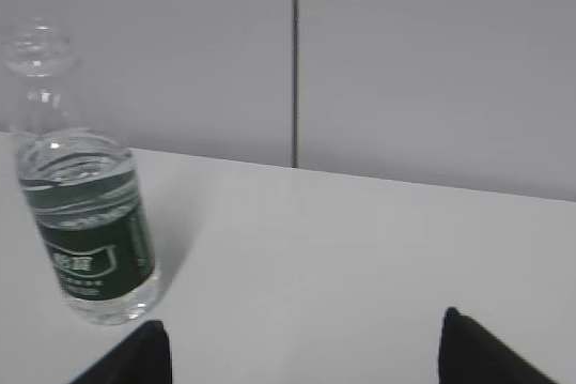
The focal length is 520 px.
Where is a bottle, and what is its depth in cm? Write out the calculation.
Position in the image: (77, 177)
Endpoints: (18, 25), (135, 318)
Span in the image = sqrt((135 - 18)**2 + (318 - 25)**2) = 315 px
True span ~ 17.5 cm
Distance from the camera = focal length * true span / span in the image = 520 * 17.5 / 315 = 28.9 cm
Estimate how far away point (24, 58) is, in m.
0.241
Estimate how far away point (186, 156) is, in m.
0.504
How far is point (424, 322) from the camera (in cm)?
34.7
